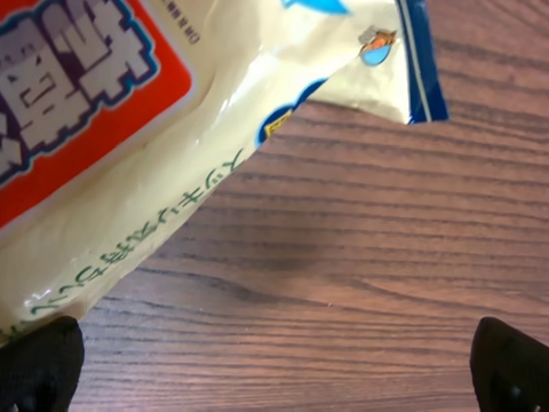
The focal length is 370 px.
In this image, is point (25,125) over 3cm away from the camera? Return a boolean. Answer: True
What's the distance between point (177,276) and the glossy cream pouch at (74,172)? Answer: 7.3cm
